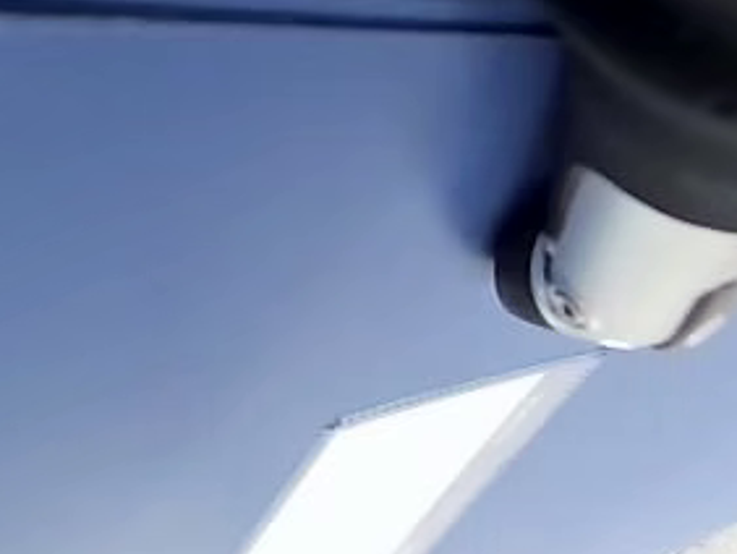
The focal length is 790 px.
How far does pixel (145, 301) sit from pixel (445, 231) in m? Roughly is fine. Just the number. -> 0.04
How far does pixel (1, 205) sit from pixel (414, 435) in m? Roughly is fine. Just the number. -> 0.09
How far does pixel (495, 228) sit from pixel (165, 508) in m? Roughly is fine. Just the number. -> 0.07
